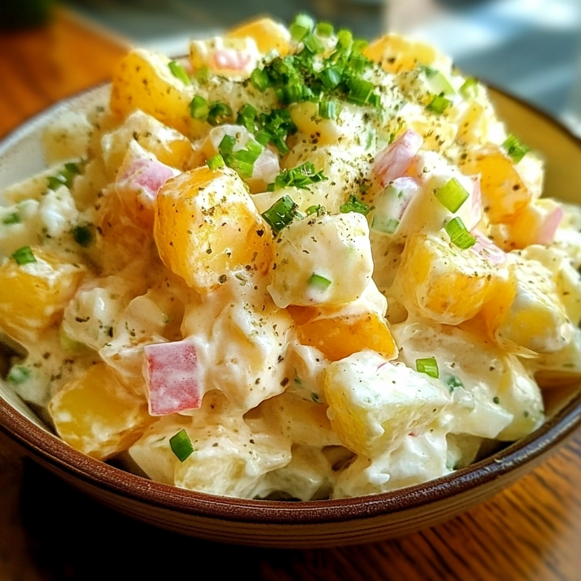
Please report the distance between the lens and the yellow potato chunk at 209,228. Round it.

Roughly 24 cm from the viewpoint.

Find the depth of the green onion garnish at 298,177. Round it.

Approximately 26 cm.

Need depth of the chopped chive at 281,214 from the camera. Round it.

Its depth is about 25 cm.

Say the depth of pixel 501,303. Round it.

Maybe 26 cm.

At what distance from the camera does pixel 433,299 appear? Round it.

Pixel 433,299 sits about 25 cm away.

